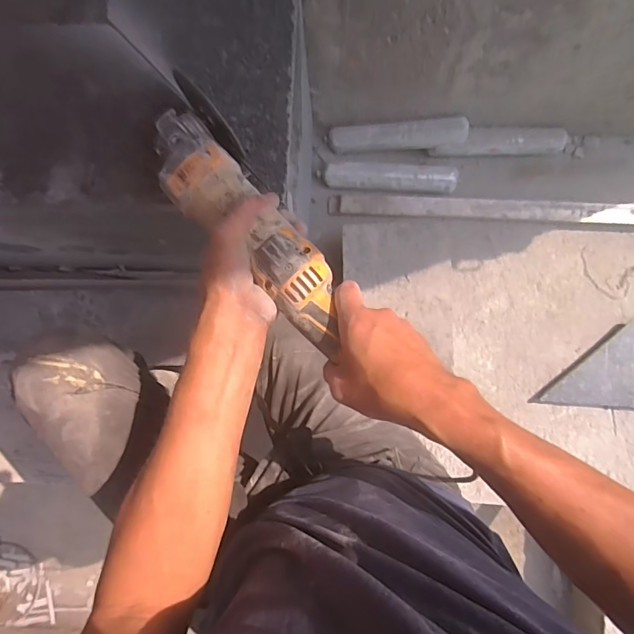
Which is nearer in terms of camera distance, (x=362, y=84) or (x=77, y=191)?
(x=77, y=191)

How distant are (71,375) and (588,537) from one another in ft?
1.50

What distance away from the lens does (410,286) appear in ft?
2.56

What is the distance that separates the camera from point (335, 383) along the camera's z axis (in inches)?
14.52

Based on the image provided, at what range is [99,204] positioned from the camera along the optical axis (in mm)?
512

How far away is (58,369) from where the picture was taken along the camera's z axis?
42.8cm

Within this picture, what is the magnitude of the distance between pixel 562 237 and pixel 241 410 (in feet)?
2.65

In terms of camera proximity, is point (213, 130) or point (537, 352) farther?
point (537, 352)

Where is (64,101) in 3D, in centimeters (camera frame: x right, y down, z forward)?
(-29.5, -25.1, 49.8)

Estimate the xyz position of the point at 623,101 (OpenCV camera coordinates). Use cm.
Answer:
(55.7, -39.0, 79.3)

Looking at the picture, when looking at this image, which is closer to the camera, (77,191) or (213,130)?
(213,130)

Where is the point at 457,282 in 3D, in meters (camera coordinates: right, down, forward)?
(0.291, -0.070, 0.891)

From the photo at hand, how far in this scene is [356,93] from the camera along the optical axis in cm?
78.0

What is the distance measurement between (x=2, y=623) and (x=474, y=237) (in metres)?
2.26

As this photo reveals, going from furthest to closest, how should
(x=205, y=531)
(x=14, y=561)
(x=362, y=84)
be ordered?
(x=14, y=561) → (x=362, y=84) → (x=205, y=531)

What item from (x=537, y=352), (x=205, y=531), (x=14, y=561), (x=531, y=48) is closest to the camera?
(x=205, y=531)

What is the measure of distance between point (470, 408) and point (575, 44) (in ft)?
2.11

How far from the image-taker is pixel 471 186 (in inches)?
36.67

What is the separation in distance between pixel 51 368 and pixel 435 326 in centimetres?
60.0

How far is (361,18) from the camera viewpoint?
1.971 feet

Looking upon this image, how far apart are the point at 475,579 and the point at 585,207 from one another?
84.0 centimetres

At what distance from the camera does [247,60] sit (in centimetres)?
49.4

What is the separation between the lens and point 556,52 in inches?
26.35
